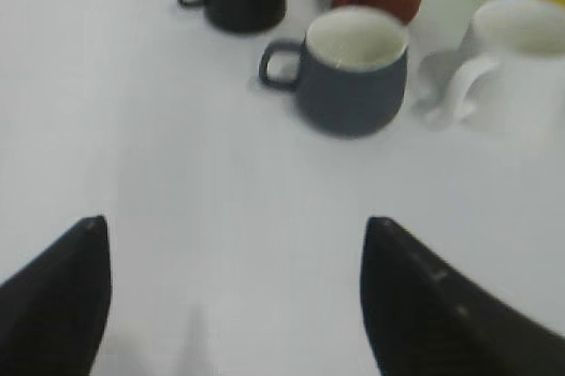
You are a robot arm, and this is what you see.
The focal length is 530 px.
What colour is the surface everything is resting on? Whitish pale grey
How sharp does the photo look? Rather soft and blurry
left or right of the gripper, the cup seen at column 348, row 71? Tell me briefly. Right, no doubt.
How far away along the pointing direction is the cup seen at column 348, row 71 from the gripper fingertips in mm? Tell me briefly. About 274 millimeters, forward only.
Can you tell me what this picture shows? Several mugs stand on a pale, smooth surface, with two dark gripper fingers reaching in from the bottom of the view.
